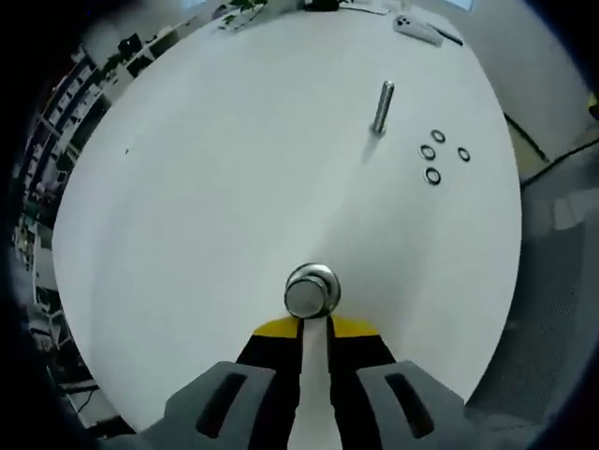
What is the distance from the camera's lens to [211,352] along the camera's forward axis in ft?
0.44

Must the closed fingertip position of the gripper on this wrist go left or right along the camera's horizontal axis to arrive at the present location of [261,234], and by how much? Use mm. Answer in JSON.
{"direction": "left", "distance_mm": 39}

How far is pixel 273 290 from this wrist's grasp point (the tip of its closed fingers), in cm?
3.6

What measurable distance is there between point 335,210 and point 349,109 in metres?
0.12

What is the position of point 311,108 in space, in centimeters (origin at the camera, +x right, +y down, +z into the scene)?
(-0.1, -13.4, 19.3)

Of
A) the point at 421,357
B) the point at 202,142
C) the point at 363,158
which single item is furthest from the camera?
the point at 202,142

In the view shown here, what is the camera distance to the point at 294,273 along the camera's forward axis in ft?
0.48

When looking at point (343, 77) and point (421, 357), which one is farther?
point (343, 77)

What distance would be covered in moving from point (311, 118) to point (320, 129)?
0.02 metres

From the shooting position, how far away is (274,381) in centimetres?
5.4

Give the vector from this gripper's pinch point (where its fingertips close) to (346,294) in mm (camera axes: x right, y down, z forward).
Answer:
(29, -1, 18)

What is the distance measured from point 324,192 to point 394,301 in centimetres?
10.6

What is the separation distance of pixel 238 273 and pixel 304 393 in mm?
117

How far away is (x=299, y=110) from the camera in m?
0.19

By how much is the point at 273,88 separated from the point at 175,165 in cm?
15.8

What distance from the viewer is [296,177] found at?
0.558 ft

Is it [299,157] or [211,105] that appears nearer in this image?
[299,157]

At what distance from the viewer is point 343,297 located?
142mm

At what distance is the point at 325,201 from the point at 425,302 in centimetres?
12.0

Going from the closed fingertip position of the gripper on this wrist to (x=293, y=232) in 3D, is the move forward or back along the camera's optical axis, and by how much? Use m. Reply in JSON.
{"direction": "forward", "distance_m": 0.033}

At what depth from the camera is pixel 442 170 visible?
0.537 ft

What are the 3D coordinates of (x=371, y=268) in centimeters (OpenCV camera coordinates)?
(4.5, 3.1, 14.6)

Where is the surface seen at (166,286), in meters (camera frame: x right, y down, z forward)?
(-0.146, 0.058, 0.153)

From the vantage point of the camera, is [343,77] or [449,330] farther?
[343,77]

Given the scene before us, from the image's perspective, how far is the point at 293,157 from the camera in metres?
0.18

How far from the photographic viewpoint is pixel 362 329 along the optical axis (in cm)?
8.6

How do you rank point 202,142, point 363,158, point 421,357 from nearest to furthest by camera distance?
point 421,357 → point 363,158 → point 202,142
